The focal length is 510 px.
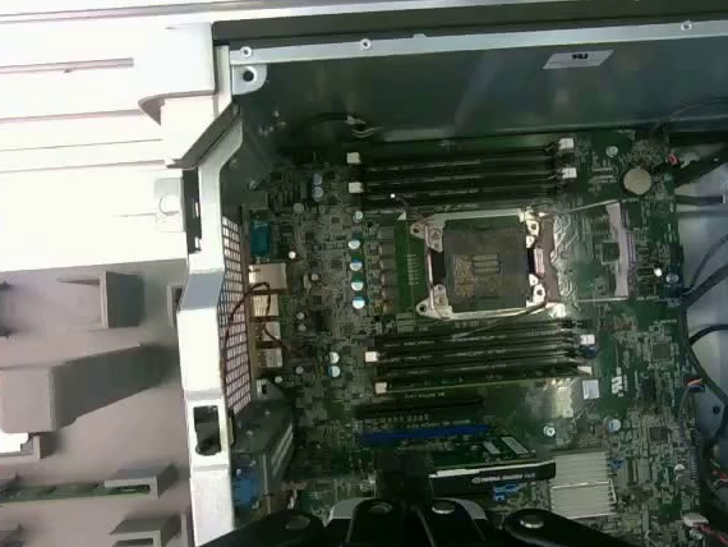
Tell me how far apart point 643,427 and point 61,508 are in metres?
0.421

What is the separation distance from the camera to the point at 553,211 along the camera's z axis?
0.361 metres

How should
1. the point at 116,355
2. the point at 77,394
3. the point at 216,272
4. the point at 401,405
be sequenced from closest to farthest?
the point at 216,272
the point at 77,394
the point at 116,355
the point at 401,405

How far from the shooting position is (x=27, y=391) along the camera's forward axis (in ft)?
0.747

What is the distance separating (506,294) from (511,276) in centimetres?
1.3

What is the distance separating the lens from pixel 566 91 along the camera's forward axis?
0.294 meters

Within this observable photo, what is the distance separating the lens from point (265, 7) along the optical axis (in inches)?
15.17

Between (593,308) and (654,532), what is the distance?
0.165m

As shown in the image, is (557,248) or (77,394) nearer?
(77,394)

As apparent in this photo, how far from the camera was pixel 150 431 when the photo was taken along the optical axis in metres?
0.363

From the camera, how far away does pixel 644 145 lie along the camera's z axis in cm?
36.4

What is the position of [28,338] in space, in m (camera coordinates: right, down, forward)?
(-0.243, 0.047, 0.366)

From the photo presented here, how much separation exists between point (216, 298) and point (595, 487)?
0.295 m

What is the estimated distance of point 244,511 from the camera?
0.233 meters

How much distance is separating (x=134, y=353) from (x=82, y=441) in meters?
0.091

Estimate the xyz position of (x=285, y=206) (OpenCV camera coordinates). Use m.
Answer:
(-0.056, -0.048, 0.361)

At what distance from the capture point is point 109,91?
1.255 feet

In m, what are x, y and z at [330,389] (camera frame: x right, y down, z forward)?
(-0.024, 0.081, 0.355)

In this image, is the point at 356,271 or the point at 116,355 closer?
the point at 116,355

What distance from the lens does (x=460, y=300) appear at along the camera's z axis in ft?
1.161

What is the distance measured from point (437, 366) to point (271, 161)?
17.7 centimetres

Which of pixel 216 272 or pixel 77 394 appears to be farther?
pixel 77 394

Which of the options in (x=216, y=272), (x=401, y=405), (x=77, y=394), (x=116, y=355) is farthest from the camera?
(x=401, y=405)
